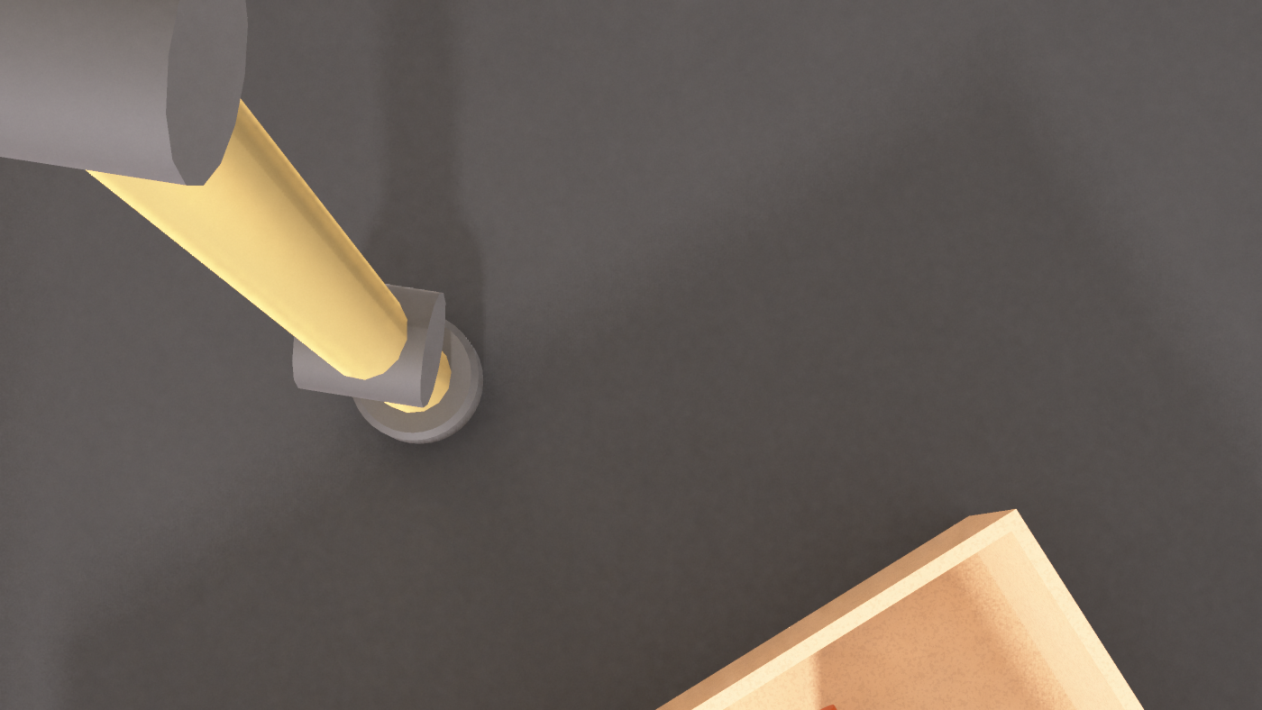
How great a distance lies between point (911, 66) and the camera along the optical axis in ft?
3.197

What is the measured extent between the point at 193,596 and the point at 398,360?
0.278 metres

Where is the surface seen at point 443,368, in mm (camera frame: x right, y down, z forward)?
(-105, 8, 886)

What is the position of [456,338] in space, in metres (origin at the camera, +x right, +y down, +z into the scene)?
(-0.101, -0.010, 0.919)

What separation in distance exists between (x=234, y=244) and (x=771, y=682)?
0.535m

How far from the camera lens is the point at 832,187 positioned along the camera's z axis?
37.99 inches

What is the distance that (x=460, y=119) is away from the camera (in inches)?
38.29

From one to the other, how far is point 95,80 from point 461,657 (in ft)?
2.075

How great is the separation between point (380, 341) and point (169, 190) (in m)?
0.281

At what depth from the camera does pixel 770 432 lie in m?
0.946

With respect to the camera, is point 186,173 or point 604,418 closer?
point 186,173

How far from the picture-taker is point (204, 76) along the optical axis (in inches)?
14.42

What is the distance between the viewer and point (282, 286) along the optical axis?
1.787ft

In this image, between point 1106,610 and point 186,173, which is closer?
point 186,173

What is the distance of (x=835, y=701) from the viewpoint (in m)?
0.922

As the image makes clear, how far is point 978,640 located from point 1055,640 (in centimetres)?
6.6

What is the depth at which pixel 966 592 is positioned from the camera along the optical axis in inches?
36.59

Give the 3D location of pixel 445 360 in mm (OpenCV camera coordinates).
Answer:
(-106, 3, 903)

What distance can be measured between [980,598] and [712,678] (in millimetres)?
166

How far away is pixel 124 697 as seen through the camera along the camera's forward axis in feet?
3.045
